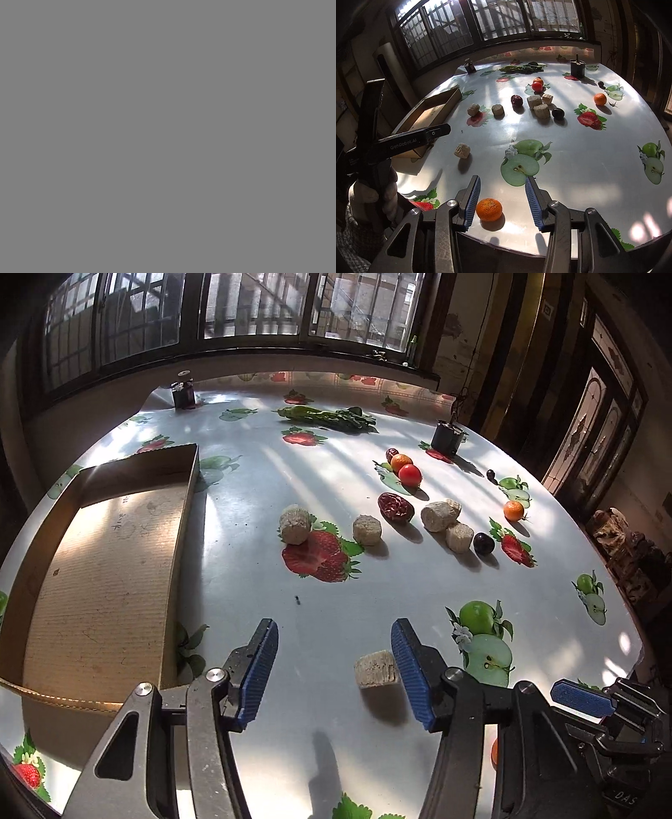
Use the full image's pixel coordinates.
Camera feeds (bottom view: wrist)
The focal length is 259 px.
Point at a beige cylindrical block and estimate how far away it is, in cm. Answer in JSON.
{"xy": [376, 668], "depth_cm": 13.8}
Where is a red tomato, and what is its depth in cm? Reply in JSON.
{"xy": [409, 474], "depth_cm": 32.0}
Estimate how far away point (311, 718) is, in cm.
13.5
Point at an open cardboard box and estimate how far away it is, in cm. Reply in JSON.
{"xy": [119, 574], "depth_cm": 16.9}
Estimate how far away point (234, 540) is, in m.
0.221
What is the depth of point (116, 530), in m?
0.199
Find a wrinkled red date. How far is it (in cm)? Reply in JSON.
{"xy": [395, 507], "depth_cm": 26.1}
